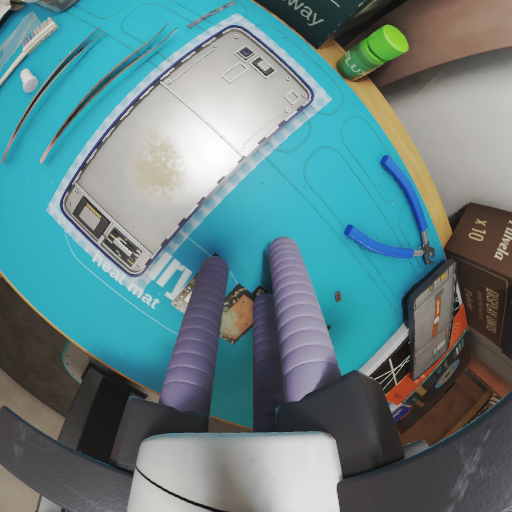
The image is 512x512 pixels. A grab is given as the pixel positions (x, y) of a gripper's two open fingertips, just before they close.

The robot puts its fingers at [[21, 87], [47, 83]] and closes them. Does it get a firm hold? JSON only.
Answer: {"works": false, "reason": "slips"}

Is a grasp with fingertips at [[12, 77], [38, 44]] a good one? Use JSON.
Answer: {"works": false, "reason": "misses"}

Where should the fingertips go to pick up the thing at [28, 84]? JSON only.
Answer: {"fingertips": [[16, 99], [43, 62]]}

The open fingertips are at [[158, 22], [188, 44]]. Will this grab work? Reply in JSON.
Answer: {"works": false, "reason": "off_balance"}

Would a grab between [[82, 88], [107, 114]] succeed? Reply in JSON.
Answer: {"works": true}

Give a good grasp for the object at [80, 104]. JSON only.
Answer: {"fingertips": [[90, 81], [114, 105]]}

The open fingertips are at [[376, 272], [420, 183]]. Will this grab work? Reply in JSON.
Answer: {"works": true}

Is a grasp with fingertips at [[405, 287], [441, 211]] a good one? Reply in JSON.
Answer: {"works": false, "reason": "off_balance"}

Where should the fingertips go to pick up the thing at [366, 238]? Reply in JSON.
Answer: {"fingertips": [[383, 269], [422, 191]]}

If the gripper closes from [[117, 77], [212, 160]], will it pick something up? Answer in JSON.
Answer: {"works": false, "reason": "finger_hits_object"}

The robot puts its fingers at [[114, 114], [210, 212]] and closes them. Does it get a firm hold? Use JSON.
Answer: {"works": true}

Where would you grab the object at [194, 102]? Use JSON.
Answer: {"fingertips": [[130, 97], [232, 190]]}

